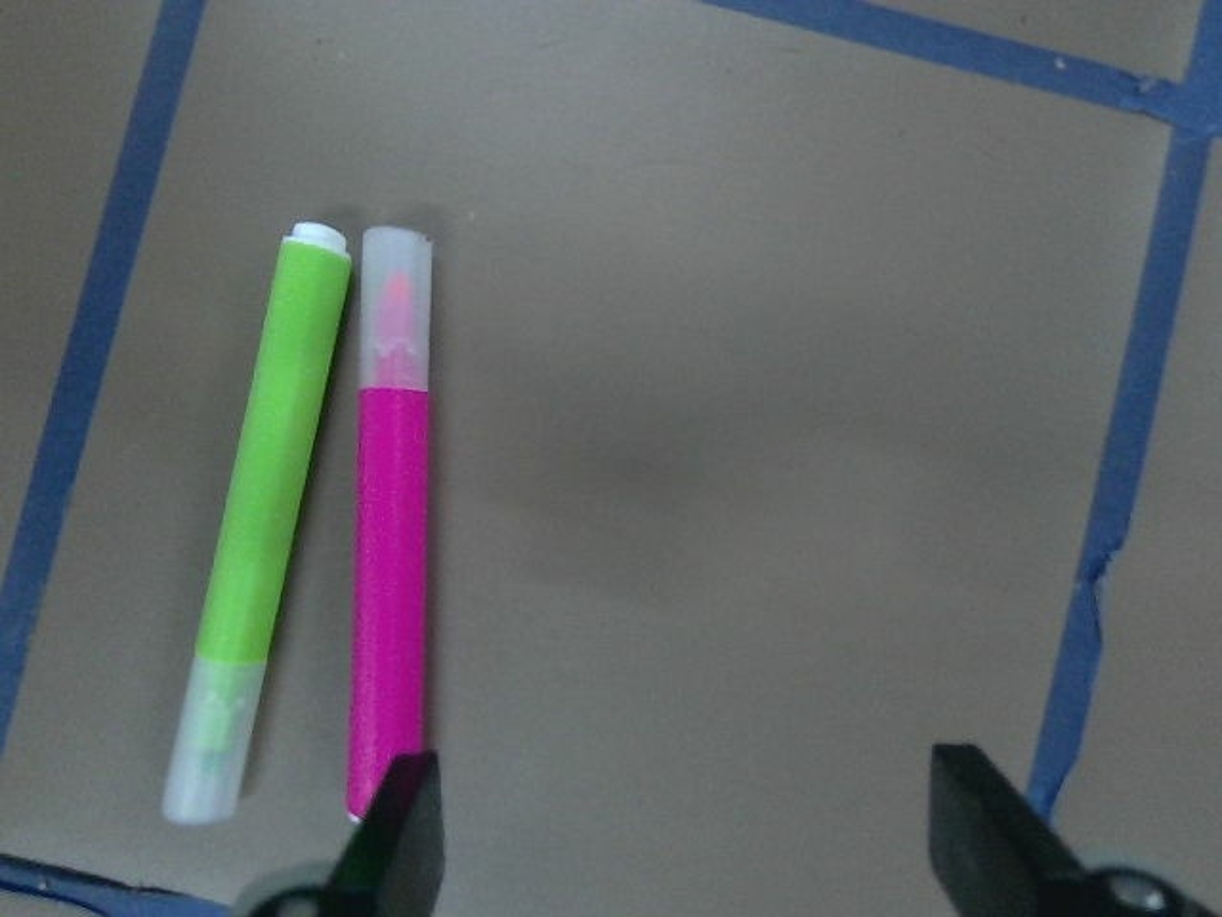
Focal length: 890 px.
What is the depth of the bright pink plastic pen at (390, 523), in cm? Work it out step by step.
Real size ≈ 1.4 cm
Endpoints: (357, 522), (423, 524)
Size in pixels = √((423 − 357)² + (524 − 522)²) = 66 px
Distance from the camera = focal length × real size / size in pixels = 890 × 1.4 / 66 = 18.9 cm
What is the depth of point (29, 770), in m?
0.20
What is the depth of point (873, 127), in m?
0.21
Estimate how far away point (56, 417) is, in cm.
20.6
